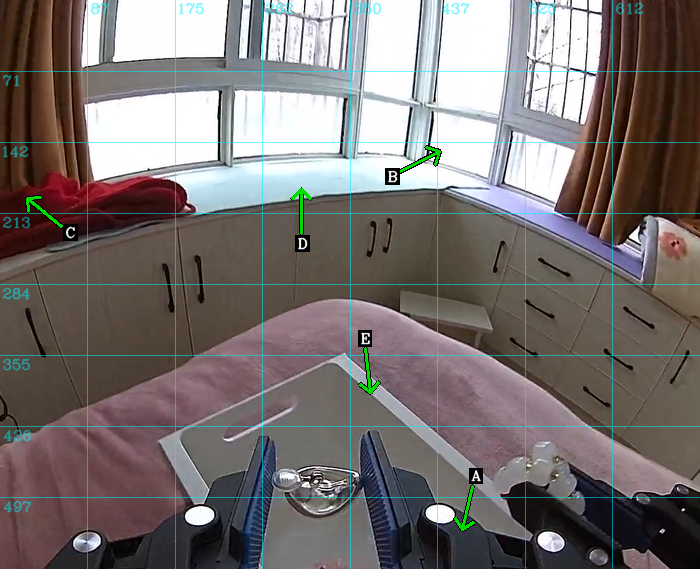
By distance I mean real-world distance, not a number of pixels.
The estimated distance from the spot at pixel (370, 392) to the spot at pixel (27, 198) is 36.2 inches.
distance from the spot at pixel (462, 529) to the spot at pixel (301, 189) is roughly 43.9 inches
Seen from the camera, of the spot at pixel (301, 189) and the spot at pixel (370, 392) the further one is the spot at pixel (301, 189).
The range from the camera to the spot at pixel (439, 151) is 83.8 inches.
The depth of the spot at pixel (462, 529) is 2.7 inches.
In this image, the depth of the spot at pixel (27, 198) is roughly 25.5 inches.
